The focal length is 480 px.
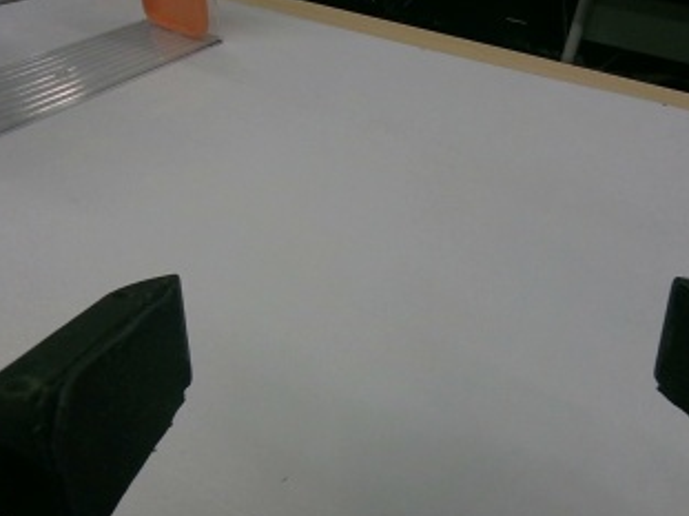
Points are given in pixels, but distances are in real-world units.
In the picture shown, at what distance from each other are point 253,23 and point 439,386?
40.9cm

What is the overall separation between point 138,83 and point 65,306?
0.727ft

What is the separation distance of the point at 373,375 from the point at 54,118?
289 millimetres

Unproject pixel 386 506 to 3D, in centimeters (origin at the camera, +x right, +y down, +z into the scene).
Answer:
(1.4, 8.1, 15.6)

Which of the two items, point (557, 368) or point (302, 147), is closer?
point (557, 368)

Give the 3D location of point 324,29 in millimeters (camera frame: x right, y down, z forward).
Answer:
(-18, -214, 454)

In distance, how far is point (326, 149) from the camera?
0.31 m

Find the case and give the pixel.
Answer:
(178, 12)

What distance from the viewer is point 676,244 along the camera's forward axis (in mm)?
240

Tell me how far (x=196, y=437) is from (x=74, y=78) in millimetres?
321

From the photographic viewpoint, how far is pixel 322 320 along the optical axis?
210mm

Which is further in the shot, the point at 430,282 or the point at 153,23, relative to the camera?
the point at 153,23

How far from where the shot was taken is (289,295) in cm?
22.1

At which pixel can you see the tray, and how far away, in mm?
(43, 85), 368 mm

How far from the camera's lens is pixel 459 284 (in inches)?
8.79

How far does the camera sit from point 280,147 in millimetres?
309

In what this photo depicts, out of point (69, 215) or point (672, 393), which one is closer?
point (672, 393)

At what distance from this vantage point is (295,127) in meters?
0.33

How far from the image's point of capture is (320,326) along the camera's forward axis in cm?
20.8
